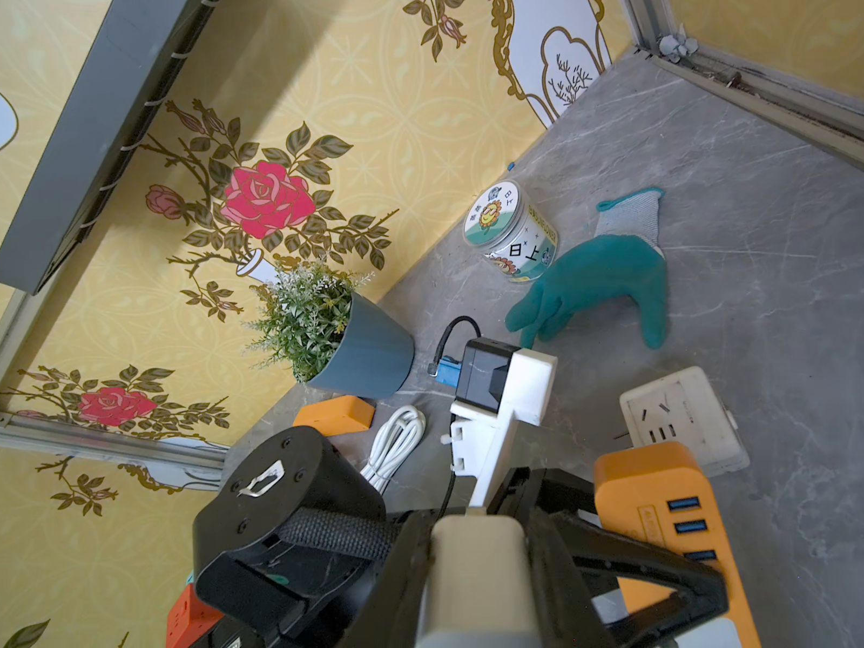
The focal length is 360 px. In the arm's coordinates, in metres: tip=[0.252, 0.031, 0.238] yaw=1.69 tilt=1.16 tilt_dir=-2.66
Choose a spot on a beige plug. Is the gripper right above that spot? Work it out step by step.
Beige plug: pixel (480, 584)
Spot straight below the gripper: (588, 548)
Error right in the image ≈ 0.014 m, after correcting for the viewing angle (in raw pixels, the point is left of the landing spot)
Error up in the image ≈ -0.010 m
Image right, in the arm's axes = (cos(yaw), sin(yaw)) = (cos(1.69), sin(1.69)) = (-0.119, 0.993)
Image up, in the arm's axes = (-sin(yaw), cos(yaw)) = (-0.993, -0.119)
Move = error right · image right + error up · image up = 0.014 · (-0.119, 0.993) + (-0.010) · (-0.993, -0.119) = (0.008, 0.015) m
Goal = tip + move = (0.252, 0.031) + (0.008, 0.015) = (0.260, 0.046) m
Length of the move = √(0.008² + 0.015²) = 0.017 m
Lined up (within 0.02 m)? 0.017 < 0.02, so yes
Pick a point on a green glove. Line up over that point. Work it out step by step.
Green glove: pixel (598, 280)
Spot straight below the gripper: (588, 548)
Error right in the image ≈ -0.009 m, after correcting for the viewing angle (in raw pixels, the point is right of the landing spot)
Error up in the image ≈ 0.212 m
Image right, in the arm's axes = (cos(yaw), sin(yaw)) = (cos(1.69), sin(1.69)) = (-0.119, 0.993)
Image up, in the arm's axes = (-sin(yaw), cos(yaw)) = (-0.993, -0.119)
Move = error right · image right + error up · image up = -0.009 · (-0.119, 0.993) + 0.212 · (-0.993, -0.119) = (-0.209, -0.034) m
Goal = tip + move = (0.252, 0.031) + (-0.209, -0.034) = (0.043, -0.003) m
Length of the move = √((-0.209)² + (-0.034)²) = 0.212 m
Lined up before moving (within 0.02 m)? 0.212 ≥ 0.02, so no
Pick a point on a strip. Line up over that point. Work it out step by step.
Strip: pixel (655, 494)
Spot straight below the gripper: (588, 548)
Error right in the image ≈ 0.024 m
Error up in the image ≈ 0.018 m
Image right, in the arm's axes = (cos(yaw), sin(yaw)) = (cos(1.69), sin(1.69)) = (-0.119, 0.993)
Image up, in the arm's axes = (-sin(yaw), cos(yaw)) = (-0.993, -0.119)
Move = error right · image right + error up · image up = 0.024 · (-0.119, 0.993) + 0.018 · (-0.993, -0.119) = (-0.021, 0.022) m
Goal = tip + move = (0.252, 0.031) + (-0.021, 0.022) = (0.231, 0.053) m
Length of the move = √((-0.021)² + 0.022²) = 0.030 m
Lined up before moving (within 0.02 m)? 0.030 ≥ 0.02, so no
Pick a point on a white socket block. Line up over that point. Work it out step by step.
White socket block: pixel (682, 426)
Spot straight below the gripper: (588, 548)
Error right in the image ≈ 0.028 m
Error up in the image ≈ 0.068 m
Image right, in the arm's axes = (cos(yaw), sin(yaw)) = (cos(1.69), sin(1.69)) = (-0.119, 0.993)
Image up, in the arm's axes = (-sin(yaw), cos(yaw)) = (-0.993, -0.119)
Move = error right · image right + error up · image up = 0.028 · (-0.119, 0.993) + 0.068 · (-0.993, -0.119) = (-0.071, 0.020) m
Goal = tip + move = (0.252, 0.031) + (-0.071, 0.020) = (0.181, 0.051) m
Length of the move = √((-0.071)² + 0.020²) = 0.074 m
Lined up before moving (within 0.02 m)? 0.074 ≥ 0.02, so no
